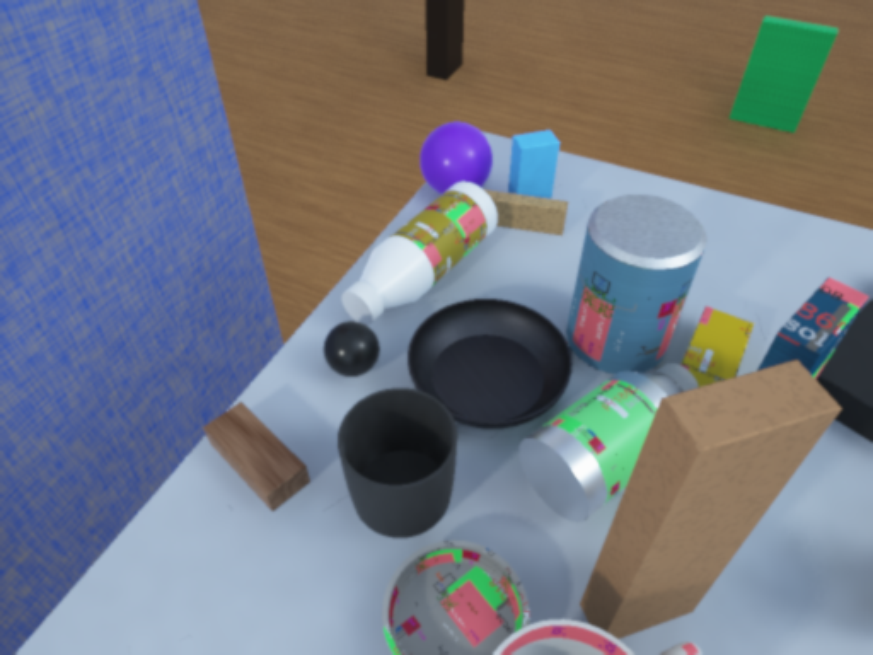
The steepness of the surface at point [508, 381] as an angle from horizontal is 0 degrees.
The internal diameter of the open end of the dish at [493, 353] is 0.11 meters.
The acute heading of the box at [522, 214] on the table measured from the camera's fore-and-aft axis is 76 degrees.
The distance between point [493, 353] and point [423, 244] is 0.10 meters.
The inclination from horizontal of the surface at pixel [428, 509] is 87 degrees.
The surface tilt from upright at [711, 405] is 90 degrees.
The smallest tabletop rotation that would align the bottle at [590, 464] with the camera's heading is 52 degrees.
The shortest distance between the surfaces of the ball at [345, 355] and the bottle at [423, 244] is 0.01 meters.
